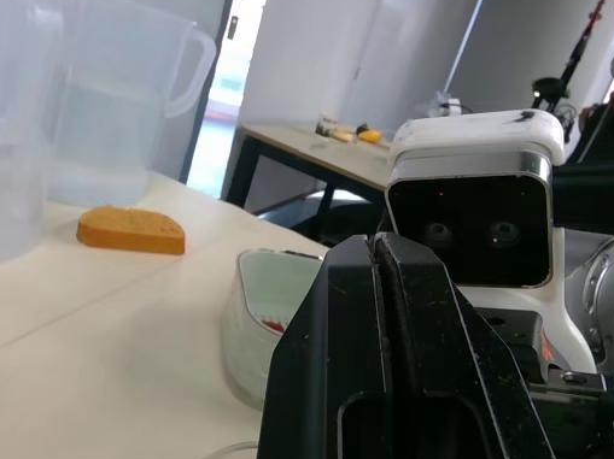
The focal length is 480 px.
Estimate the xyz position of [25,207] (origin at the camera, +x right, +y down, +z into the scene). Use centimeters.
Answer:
(-26.3, -2.1, 45.3)

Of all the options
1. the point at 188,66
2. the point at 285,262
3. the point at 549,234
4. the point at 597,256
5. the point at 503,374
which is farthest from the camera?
the point at 188,66

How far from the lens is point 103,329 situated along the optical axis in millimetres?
407

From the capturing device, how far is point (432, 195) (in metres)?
0.13

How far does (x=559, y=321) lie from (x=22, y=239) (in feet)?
1.56

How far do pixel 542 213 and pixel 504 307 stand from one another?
3.7cm

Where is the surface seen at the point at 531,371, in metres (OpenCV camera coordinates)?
(0.060, 0.038, 0.126)

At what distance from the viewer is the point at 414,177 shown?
0.12m

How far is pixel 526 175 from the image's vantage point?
0.366ft

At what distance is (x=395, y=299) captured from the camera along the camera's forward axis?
69 millimetres

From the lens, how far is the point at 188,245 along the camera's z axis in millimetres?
606

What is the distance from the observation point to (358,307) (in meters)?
0.07

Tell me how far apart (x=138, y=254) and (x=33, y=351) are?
19.4 cm

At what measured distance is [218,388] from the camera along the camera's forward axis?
383 mm

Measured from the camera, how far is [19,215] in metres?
0.45

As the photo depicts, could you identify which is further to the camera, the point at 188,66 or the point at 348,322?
the point at 188,66

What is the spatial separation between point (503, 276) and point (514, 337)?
1.8 cm

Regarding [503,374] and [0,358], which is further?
[0,358]

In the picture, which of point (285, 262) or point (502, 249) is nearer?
point (502, 249)

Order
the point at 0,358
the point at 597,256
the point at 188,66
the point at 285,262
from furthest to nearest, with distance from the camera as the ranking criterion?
the point at 188,66 > the point at 285,262 > the point at 0,358 > the point at 597,256

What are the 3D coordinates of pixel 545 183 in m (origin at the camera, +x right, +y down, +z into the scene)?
(0.057, -0.011, 0.111)

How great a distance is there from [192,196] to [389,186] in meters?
0.67

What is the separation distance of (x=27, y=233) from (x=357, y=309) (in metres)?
0.49
